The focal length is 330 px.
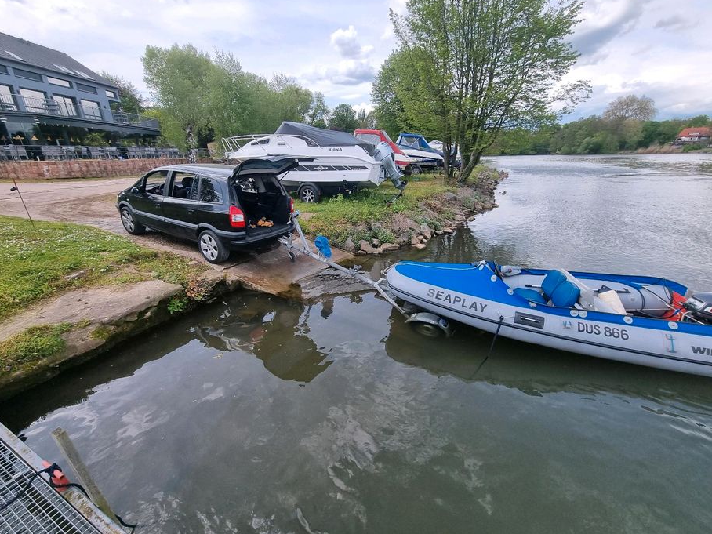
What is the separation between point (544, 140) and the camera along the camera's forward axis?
18653 mm

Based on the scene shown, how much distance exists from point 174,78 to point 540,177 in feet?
119

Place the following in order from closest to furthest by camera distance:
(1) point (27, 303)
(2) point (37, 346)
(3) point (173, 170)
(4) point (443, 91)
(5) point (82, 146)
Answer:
(2) point (37, 346), (1) point (27, 303), (3) point (173, 170), (4) point (443, 91), (5) point (82, 146)

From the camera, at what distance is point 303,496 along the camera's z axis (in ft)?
9.73

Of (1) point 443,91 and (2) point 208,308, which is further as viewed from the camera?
(1) point 443,91

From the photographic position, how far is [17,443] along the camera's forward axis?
2.64m

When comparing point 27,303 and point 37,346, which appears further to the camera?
point 27,303

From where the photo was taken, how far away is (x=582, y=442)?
361 cm

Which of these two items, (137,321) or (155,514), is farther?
(137,321)

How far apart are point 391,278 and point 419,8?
1746 cm

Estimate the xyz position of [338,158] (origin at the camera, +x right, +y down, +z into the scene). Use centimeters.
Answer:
(-61, -381, 1169)

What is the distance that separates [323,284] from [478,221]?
10.4 metres

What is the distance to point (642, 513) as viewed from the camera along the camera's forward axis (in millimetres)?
2880

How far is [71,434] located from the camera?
3540 millimetres

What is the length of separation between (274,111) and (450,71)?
1017 inches

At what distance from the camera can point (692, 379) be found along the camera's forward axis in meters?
4.59

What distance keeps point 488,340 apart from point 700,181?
31.6m

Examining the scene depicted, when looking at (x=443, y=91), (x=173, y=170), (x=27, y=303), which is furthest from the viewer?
(x=443, y=91)

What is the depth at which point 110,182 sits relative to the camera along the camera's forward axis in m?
18.9

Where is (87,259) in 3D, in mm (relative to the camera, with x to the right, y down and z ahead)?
(-5022, -126, 6258)

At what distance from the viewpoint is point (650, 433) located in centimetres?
375

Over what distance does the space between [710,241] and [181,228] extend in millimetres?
16202

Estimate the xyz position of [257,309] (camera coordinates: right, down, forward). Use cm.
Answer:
(-181, 79, 611)
